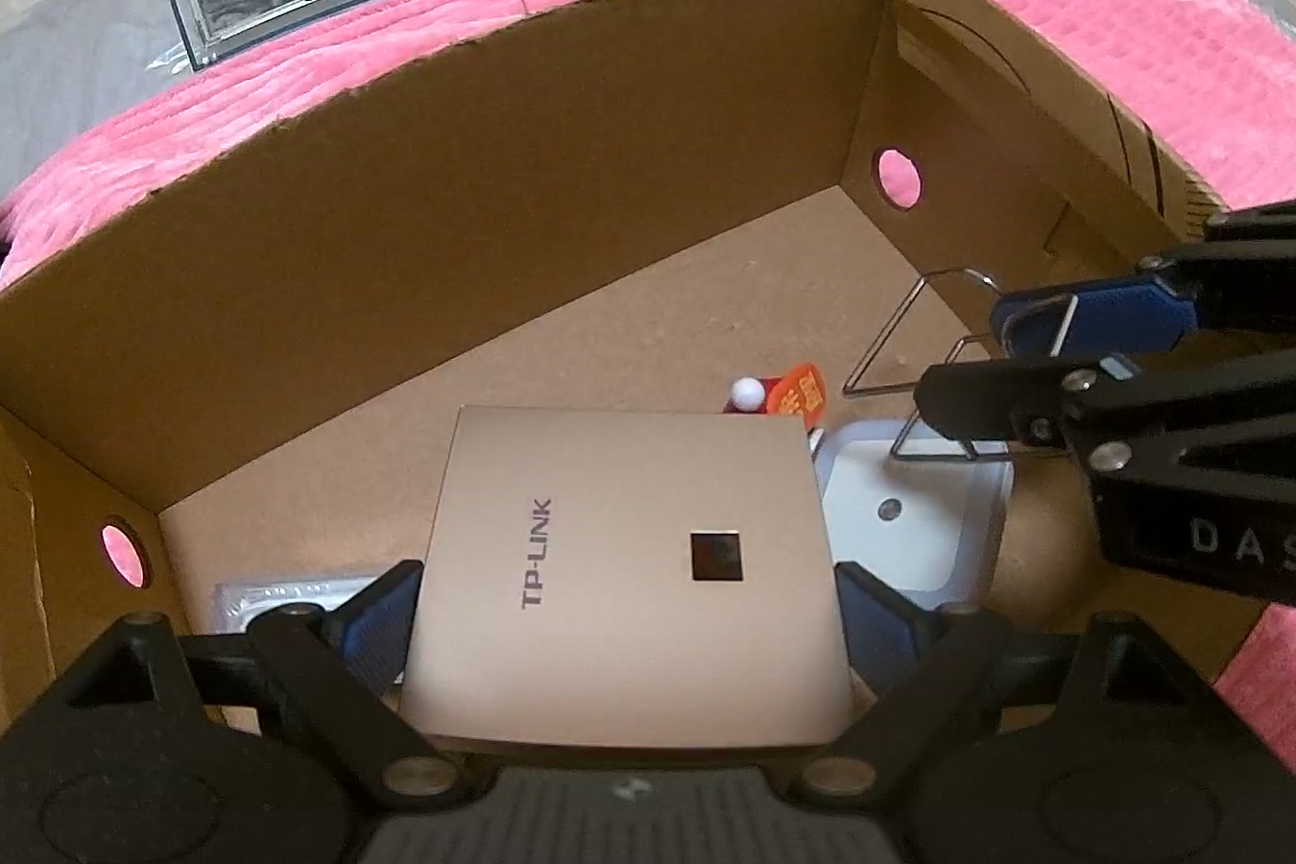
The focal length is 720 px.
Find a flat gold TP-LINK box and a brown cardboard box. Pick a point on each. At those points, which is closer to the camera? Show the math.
Flat gold TP-LINK box: pixel (632, 587), depth: about 13.8 cm
Brown cardboard box: pixel (478, 174), depth: about 20.2 cm
Compare the depths: 13.8 < 20.2
Answer: flat gold TP-LINK box
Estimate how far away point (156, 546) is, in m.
0.225
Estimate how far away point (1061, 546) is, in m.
0.220
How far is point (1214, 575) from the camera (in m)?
0.072
